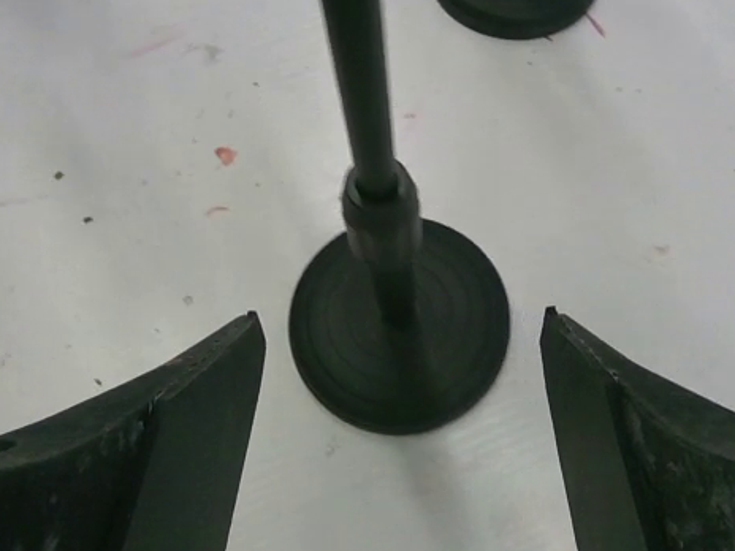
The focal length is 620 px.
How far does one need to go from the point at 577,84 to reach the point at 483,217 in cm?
10.6

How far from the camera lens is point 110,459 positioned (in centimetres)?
8.0

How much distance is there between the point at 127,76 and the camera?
38.3 centimetres

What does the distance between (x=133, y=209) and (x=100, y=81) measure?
0.09 meters

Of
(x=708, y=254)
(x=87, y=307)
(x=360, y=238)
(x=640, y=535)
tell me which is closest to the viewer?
(x=640, y=535)

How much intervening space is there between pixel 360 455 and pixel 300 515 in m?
0.04

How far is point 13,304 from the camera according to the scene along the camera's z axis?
1.108 ft

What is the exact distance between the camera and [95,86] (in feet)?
1.25

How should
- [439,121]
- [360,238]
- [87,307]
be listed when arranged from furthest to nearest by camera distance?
[439,121] > [87,307] > [360,238]

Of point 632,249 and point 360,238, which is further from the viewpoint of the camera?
point 632,249

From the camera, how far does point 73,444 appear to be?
0.265ft

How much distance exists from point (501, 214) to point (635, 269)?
0.08m

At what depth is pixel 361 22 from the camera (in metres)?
0.11

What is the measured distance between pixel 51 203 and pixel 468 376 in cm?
24.6

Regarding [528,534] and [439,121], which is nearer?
[528,534]

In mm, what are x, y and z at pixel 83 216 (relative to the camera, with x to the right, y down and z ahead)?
(-154, -33, 352)

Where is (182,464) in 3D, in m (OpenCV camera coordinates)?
(-0.029, 0.030, 0.102)

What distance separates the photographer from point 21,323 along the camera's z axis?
0.33m

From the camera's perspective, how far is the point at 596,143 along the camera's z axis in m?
0.34

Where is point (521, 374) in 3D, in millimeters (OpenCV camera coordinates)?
(76, 48, 301)

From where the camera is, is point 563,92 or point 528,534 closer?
point 528,534

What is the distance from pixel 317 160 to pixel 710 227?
219 mm

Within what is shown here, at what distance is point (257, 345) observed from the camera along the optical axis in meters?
0.15
